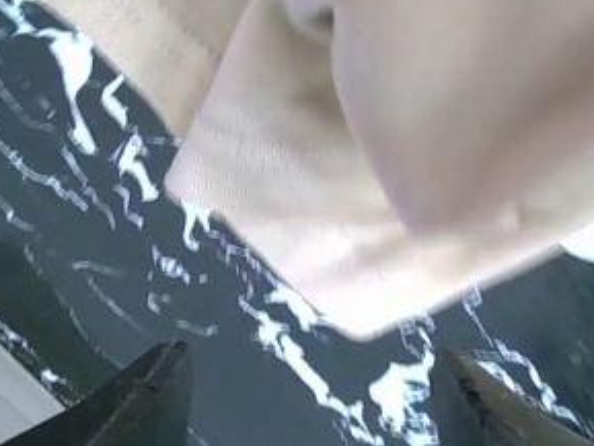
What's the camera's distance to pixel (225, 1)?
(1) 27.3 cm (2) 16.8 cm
2
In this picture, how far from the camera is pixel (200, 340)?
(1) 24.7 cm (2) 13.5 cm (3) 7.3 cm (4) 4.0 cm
1
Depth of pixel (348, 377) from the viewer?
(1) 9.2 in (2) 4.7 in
1
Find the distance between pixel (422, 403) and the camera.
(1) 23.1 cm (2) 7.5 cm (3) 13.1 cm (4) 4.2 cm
1
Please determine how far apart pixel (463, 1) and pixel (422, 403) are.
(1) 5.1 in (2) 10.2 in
1
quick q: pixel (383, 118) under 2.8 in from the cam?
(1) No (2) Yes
1
